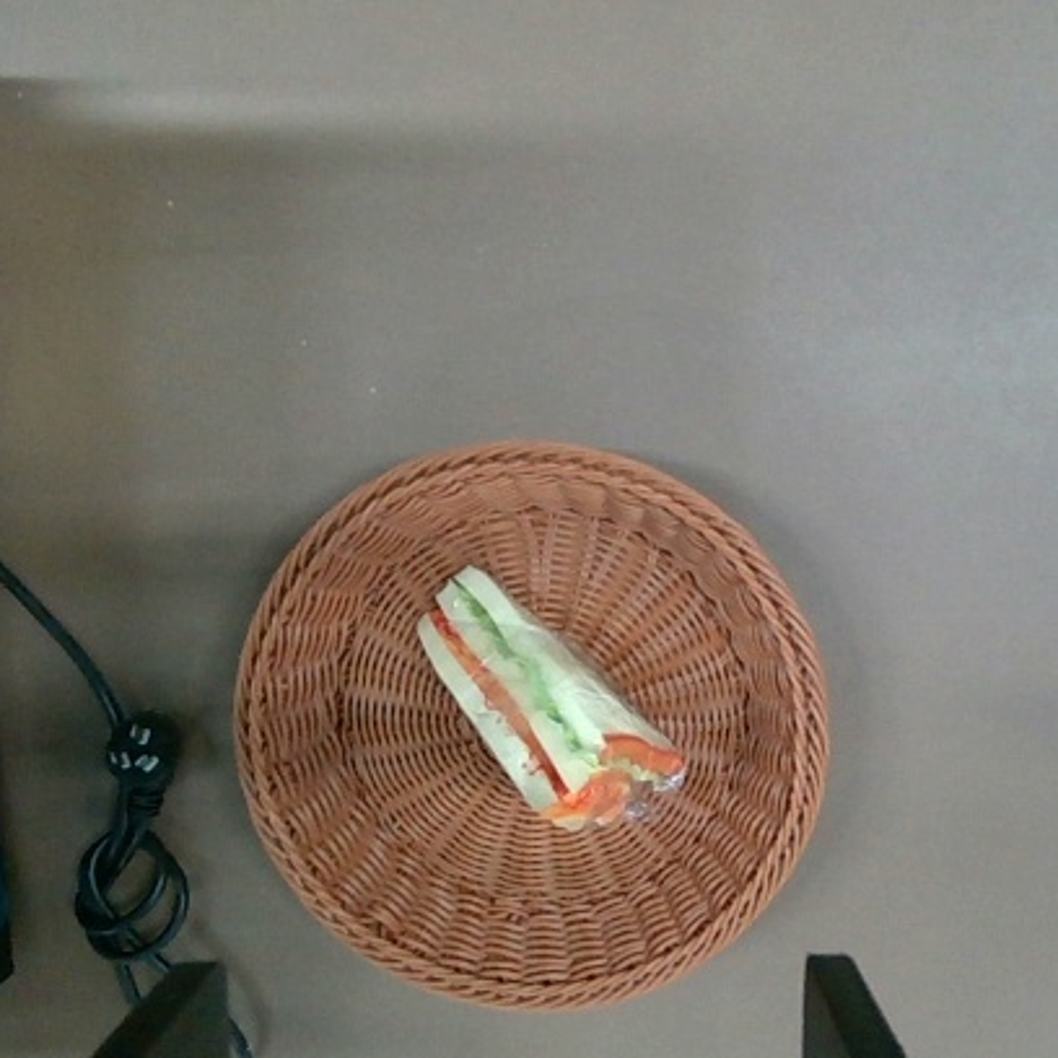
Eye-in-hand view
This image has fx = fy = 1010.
| the reddish-brown basket width (real) (mm) | 289 |
| distance from camera to the reddish-brown basket (mm) | 542 |
